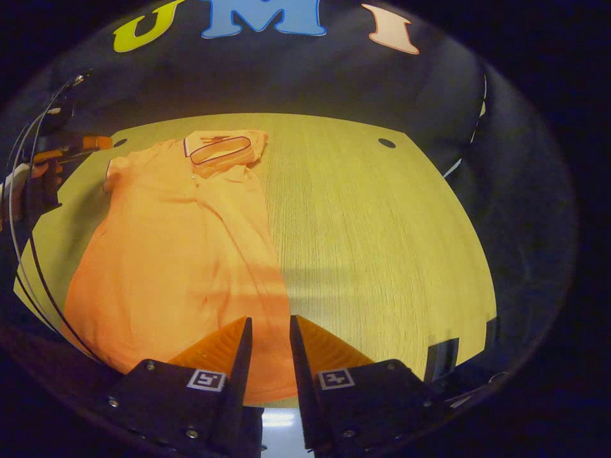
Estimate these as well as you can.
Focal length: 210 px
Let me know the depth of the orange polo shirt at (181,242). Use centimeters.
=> 24 centimeters.
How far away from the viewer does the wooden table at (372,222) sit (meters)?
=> 0.31 meters.
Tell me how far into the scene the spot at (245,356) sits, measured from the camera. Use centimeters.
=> 9 centimeters.
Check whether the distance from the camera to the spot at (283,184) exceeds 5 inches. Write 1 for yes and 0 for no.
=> 1
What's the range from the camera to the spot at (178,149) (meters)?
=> 0.37 meters.
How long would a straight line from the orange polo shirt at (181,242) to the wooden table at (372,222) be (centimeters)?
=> 28 centimeters.
